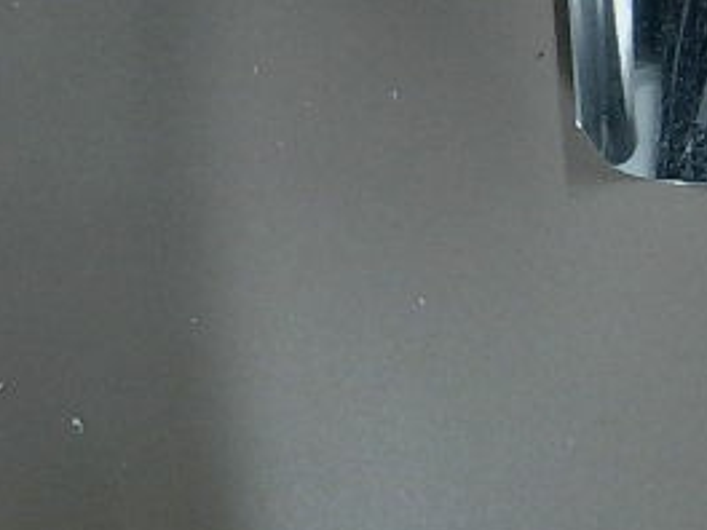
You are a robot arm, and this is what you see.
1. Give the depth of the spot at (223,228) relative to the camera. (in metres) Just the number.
0.379
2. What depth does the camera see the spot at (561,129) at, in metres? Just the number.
0.377
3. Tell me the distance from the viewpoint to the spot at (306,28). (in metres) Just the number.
0.373
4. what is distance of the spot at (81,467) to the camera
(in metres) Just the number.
0.387
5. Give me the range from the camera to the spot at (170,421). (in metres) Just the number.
0.385
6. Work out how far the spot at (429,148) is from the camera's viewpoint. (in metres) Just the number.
0.377
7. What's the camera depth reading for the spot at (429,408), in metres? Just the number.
0.385
